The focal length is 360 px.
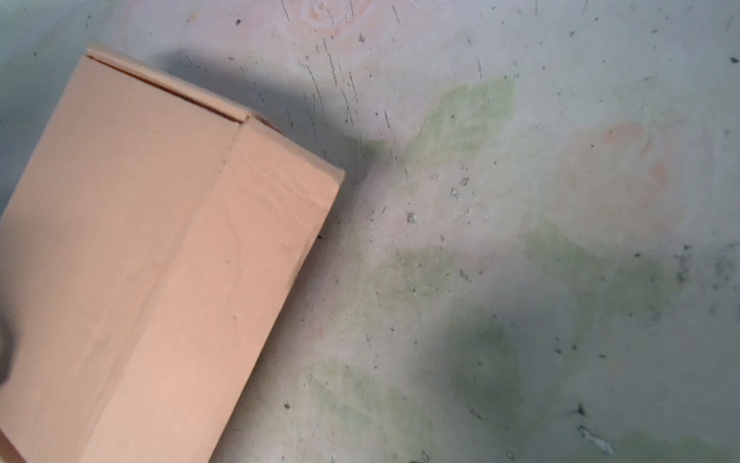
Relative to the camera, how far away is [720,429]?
4.31 inches

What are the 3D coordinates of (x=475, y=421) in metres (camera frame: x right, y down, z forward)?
(0.039, 0.066, 0.127)

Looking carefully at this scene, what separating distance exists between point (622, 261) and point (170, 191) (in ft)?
0.548

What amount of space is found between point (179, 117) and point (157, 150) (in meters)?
0.015

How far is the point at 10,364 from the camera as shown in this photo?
13.9cm

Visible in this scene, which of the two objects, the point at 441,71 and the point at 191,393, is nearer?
the point at 191,393

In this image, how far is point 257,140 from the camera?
13.2 centimetres

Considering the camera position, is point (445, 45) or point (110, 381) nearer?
point (110, 381)

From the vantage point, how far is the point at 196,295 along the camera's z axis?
0.408 ft

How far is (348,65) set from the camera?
183 mm

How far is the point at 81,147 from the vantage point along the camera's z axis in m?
0.158

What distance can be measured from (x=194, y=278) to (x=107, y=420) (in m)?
0.057

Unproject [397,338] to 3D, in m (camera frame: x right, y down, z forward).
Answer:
(0.011, 0.041, 0.143)

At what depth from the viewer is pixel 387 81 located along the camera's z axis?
0.574 feet

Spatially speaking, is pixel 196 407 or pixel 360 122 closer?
pixel 196 407

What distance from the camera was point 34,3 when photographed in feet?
0.882

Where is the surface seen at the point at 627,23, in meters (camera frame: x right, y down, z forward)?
(0.100, -0.075, 0.152)

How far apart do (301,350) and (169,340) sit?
5.2 centimetres

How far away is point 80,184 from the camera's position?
0.152m

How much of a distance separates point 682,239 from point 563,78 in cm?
7.2

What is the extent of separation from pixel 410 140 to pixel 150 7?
0.189 metres
